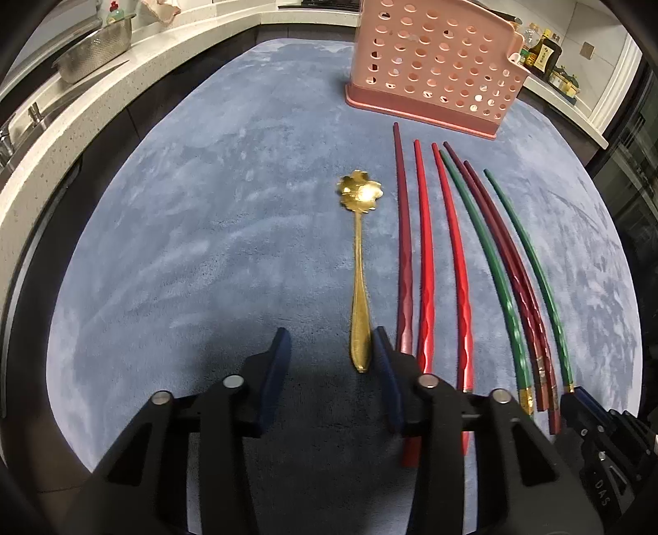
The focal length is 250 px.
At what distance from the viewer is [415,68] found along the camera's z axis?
17.0cm

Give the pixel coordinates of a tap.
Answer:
(32, 115)

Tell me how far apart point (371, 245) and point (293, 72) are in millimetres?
277

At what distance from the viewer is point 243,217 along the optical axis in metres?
0.151

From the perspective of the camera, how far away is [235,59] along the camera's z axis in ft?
0.949

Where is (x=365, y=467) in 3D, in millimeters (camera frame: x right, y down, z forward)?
(18, 99, 95)

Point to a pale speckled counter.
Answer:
(54, 164)

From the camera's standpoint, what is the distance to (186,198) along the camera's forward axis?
0.511ft

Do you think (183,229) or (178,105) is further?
(178,105)

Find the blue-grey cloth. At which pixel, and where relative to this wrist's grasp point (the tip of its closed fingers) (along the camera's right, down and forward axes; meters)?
(205, 230), offset (-0.078, -0.058, 0.014)

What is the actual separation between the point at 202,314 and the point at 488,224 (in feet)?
0.673

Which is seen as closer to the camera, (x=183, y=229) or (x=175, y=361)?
(x=175, y=361)

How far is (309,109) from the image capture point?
8.36 inches

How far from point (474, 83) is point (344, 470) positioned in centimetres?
32.2

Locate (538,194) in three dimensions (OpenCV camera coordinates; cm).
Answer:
(22.9, -8.0, 19.7)

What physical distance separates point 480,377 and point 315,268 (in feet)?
0.380

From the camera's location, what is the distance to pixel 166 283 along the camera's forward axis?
0.127 metres

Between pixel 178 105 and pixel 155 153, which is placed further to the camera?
pixel 178 105

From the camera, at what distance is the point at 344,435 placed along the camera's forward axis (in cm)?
10.3

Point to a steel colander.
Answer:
[95, 54]

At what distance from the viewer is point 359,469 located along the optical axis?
95 millimetres
